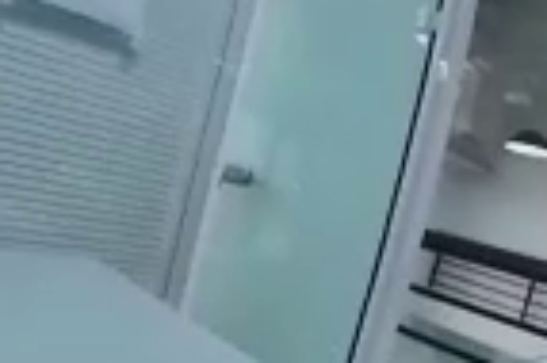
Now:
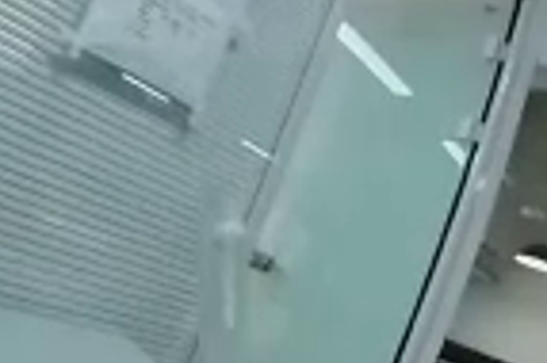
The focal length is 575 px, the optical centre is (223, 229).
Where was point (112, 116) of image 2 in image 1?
[56, 53]
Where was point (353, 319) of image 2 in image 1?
[333, 219]
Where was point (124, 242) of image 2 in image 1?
[86, 171]
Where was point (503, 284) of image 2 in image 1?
[496, 173]
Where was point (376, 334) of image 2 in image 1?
[360, 231]
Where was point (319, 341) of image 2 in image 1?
[302, 246]
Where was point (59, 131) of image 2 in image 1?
[5, 75]
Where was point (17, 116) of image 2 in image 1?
out of view
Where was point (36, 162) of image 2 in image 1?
out of view
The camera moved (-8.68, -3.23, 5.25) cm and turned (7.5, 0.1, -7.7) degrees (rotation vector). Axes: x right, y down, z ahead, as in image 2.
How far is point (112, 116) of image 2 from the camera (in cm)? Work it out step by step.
Match in image 1: (56, 53)
Lens distortion: too large to triangulate
Estimated depth: about 114.0 cm
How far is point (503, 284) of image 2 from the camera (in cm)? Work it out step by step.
Match in image 1: (496, 173)
Lens distortion: too large to triangulate
Estimated depth: about 566.4 cm
